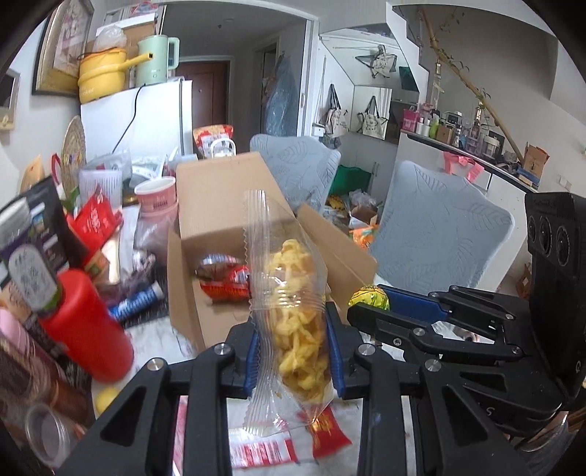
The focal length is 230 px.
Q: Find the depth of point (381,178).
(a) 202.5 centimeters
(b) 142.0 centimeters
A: (a) 202.5 centimeters
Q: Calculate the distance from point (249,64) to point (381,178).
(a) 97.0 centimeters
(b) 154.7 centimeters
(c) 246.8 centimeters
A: (c) 246.8 centimeters
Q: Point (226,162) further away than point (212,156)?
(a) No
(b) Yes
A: (a) No
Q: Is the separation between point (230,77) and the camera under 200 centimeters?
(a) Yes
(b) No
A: (b) No
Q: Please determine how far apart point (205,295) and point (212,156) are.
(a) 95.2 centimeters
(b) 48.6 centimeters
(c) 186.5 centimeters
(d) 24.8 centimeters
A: (b) 48.6 centimeters
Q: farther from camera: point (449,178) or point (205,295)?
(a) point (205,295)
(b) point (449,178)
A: (b) point (449,178)
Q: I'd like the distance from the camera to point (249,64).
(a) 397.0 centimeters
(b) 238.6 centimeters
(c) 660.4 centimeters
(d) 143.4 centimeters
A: (b) 238.6 centimeters
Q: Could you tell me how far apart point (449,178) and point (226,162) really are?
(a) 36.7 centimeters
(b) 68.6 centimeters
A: (b) 68.6 centimeters
